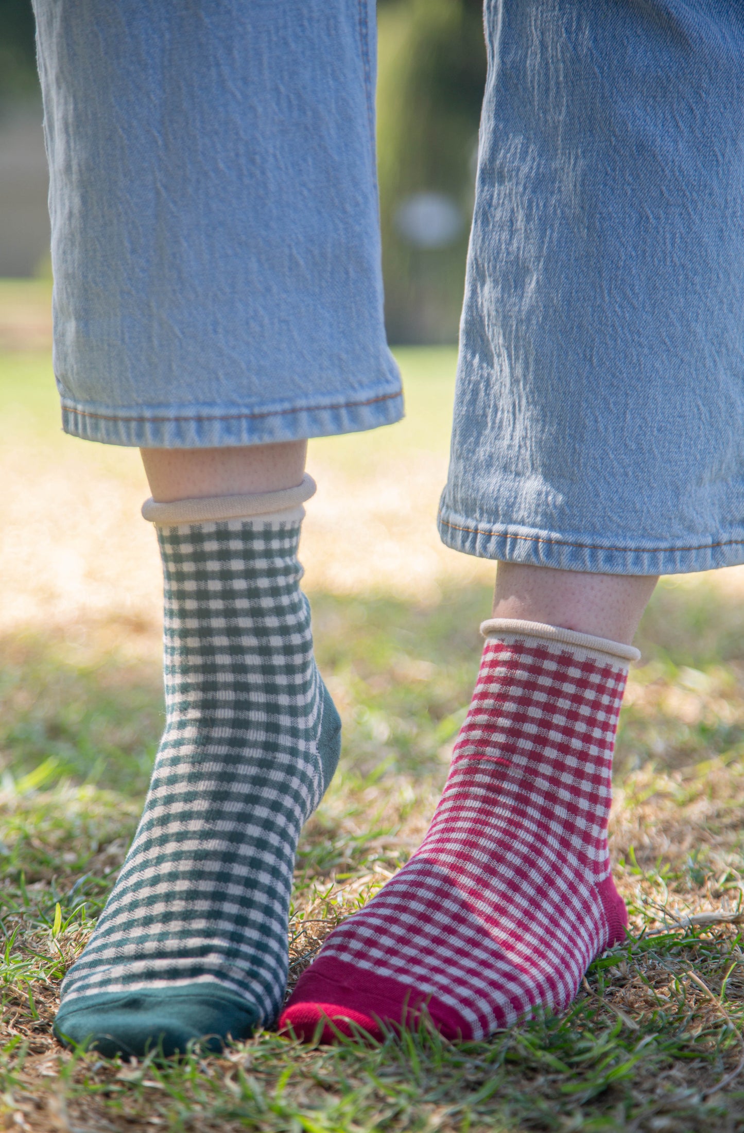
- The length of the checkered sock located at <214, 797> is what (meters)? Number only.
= 0.26
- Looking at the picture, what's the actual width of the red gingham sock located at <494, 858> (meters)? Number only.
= 0.10
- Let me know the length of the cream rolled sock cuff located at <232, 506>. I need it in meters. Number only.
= 0.08
